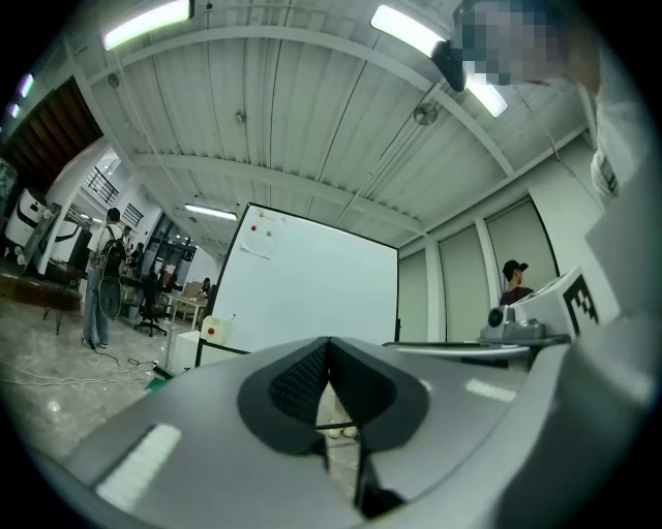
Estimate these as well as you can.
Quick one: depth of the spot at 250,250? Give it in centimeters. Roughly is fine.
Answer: 82 cm
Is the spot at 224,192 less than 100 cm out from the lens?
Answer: No
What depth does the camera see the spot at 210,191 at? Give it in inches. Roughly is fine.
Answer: 91 in
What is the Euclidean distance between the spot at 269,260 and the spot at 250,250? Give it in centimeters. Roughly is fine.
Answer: 12 cm
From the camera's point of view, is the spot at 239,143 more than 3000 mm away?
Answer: No
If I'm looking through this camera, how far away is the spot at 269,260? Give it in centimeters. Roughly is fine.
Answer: 84 cm
